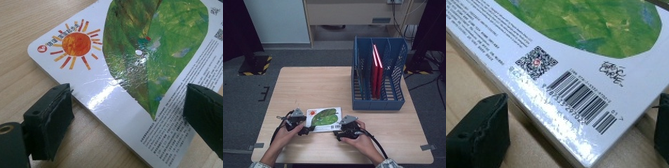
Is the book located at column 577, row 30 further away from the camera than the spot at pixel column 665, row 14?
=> no
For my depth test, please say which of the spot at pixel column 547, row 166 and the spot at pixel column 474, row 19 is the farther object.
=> the spot at pixel column 474, row 19
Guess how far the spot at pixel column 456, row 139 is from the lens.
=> approx. 63 millimetres
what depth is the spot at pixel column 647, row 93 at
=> approx. 93 millimetres
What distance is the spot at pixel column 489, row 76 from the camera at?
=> approx. 125 millimetres
